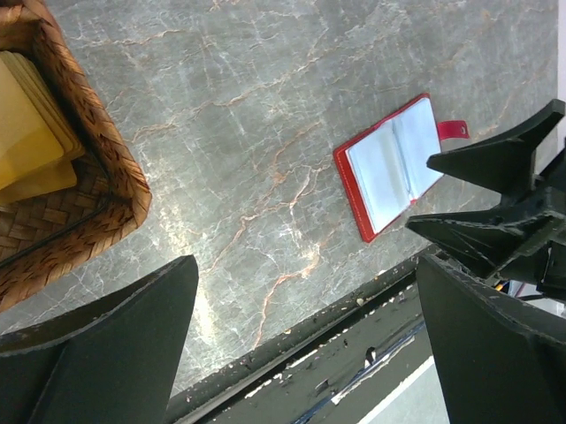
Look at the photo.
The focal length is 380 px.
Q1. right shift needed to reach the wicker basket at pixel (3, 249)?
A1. no

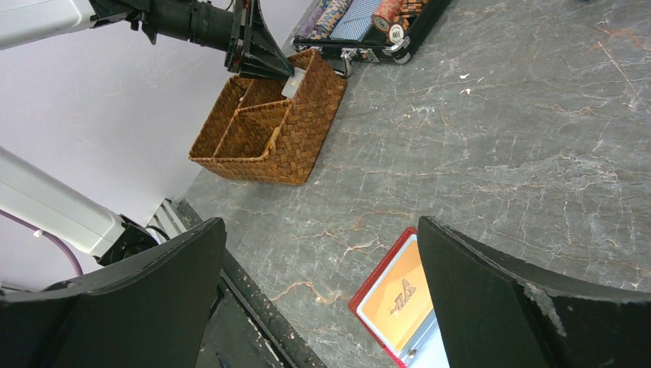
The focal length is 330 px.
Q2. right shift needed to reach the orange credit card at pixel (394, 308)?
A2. yes

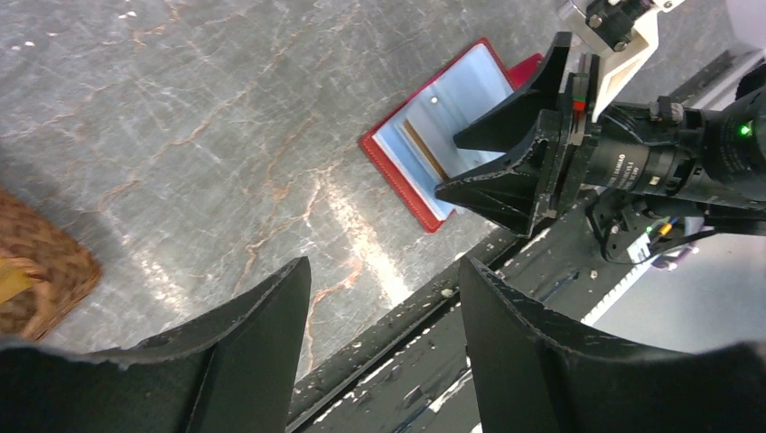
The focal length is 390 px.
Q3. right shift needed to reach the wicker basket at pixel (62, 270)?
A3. no

